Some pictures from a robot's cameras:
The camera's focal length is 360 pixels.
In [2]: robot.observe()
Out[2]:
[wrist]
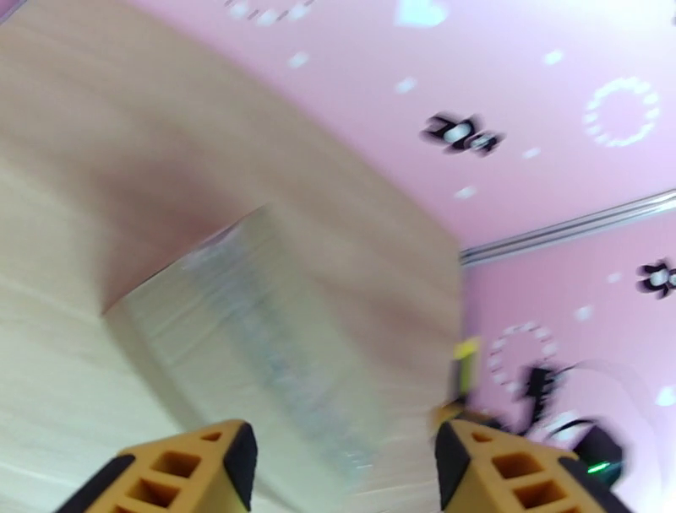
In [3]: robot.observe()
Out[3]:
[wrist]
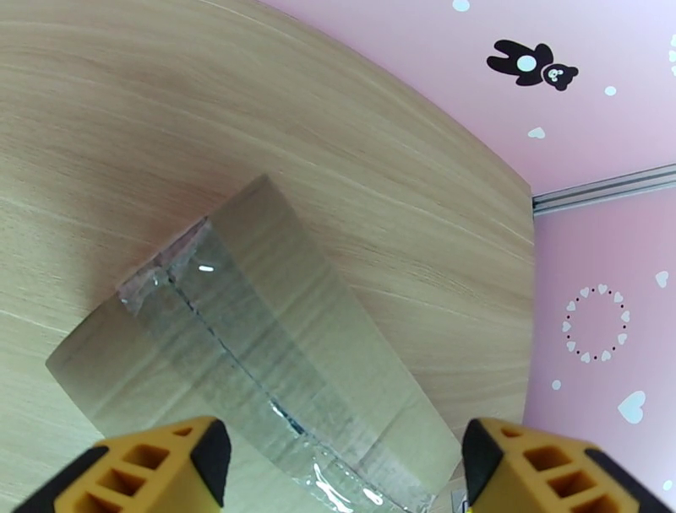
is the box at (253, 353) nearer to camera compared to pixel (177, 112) yes
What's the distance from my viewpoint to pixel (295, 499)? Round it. It's about 6in away.
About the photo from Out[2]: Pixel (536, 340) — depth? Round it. 29in.
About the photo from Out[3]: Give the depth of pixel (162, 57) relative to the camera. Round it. That's 11in.
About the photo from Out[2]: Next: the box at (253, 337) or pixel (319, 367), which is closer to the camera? The box at (253, 337) sits closer.
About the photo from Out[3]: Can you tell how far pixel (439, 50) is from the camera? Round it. 16in from the camera.
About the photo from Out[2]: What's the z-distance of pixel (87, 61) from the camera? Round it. 11in.
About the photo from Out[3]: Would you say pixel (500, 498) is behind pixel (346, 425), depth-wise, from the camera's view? no
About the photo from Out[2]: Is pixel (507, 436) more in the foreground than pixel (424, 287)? yes
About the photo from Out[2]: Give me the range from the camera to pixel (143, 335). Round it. Maybe 7in.
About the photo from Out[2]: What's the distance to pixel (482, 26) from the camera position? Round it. Maybe 15in.
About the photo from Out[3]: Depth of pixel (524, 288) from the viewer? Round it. Looks like 25in.
